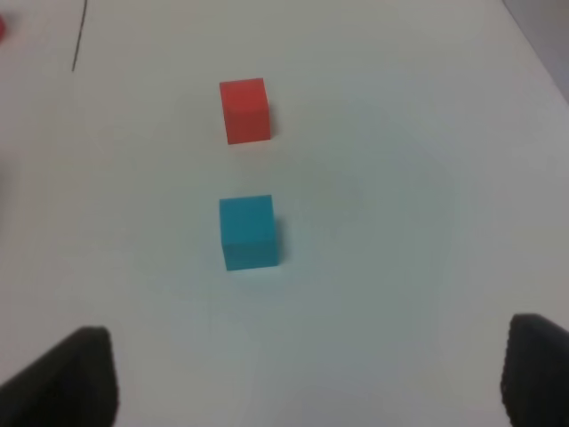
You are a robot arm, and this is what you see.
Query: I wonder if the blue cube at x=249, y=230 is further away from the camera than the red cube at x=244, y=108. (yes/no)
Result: no
